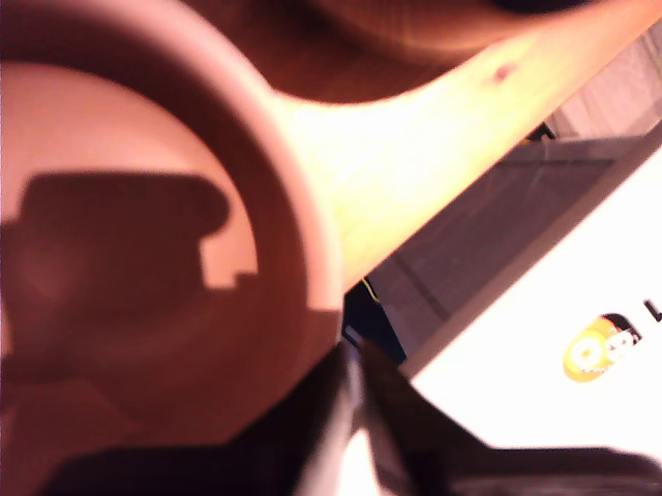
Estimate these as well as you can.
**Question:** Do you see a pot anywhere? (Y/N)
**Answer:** Y

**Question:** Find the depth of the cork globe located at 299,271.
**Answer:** I can't answer that: there isn't a cork globe in the photo.

